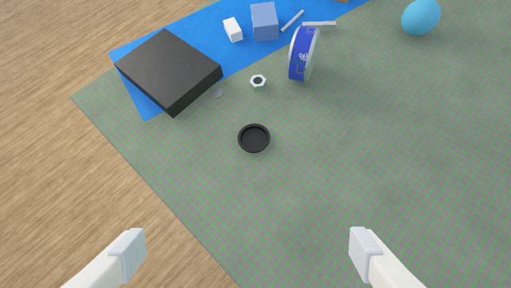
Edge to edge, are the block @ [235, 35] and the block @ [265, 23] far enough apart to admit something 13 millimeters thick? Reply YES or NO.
YES
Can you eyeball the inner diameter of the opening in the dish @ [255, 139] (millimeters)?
42 millimeters
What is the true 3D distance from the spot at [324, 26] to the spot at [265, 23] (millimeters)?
117 millimeters
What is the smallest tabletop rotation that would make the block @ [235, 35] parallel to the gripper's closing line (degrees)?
69 degrees
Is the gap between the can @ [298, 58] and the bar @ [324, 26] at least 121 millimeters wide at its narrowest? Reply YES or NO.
NO
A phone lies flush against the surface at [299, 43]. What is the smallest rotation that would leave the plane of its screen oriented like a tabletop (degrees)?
27 degrees
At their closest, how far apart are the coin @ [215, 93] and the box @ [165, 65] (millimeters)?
8 millimeters
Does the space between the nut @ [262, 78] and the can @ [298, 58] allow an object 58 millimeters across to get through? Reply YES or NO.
NO
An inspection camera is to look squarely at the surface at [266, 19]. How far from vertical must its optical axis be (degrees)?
0 degrees
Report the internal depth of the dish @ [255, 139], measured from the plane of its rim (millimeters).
6 millimeters
